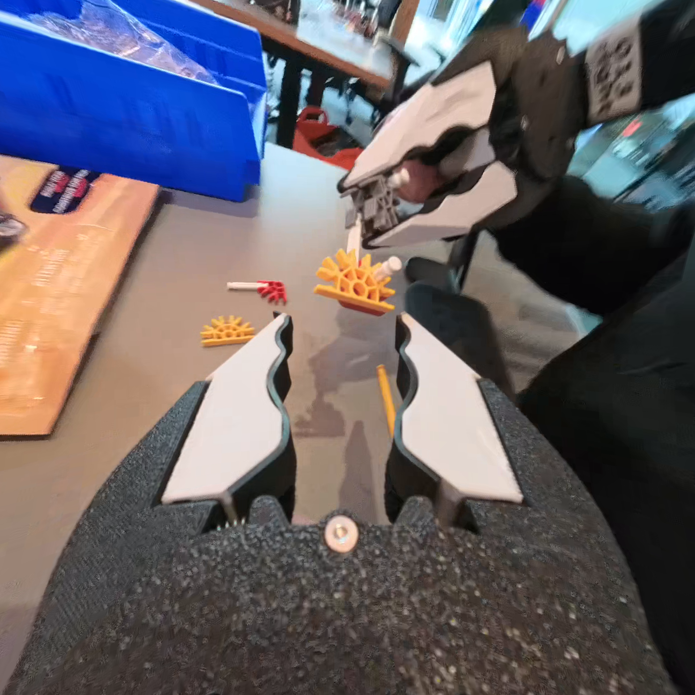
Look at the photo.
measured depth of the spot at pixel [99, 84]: 8.8 inches
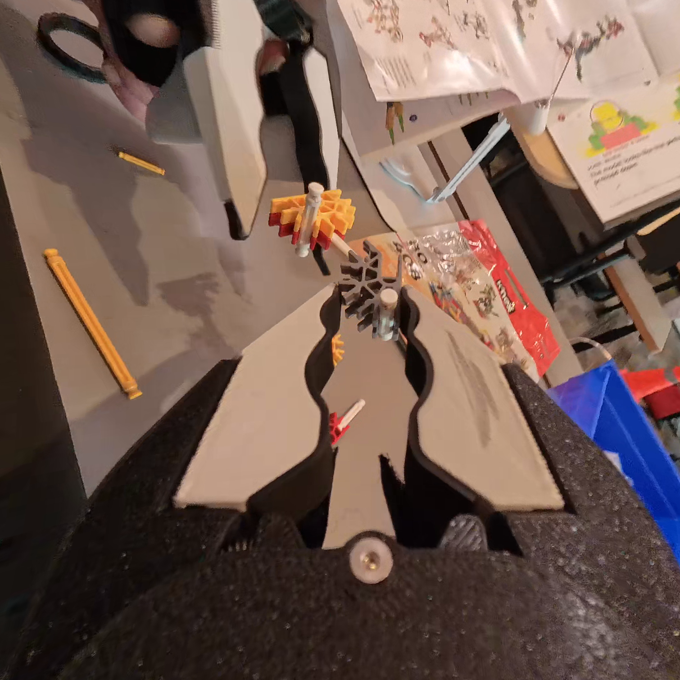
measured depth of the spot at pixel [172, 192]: 10.1 inches
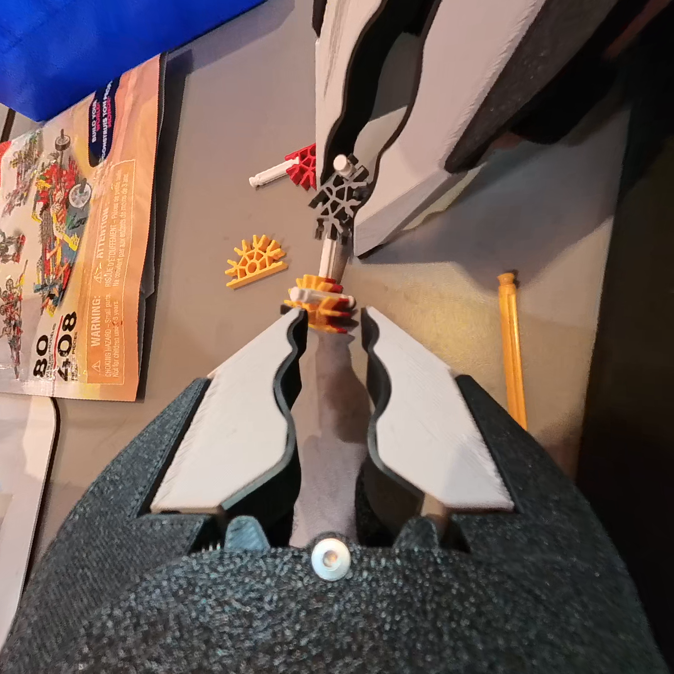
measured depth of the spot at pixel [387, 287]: 6.2 inches
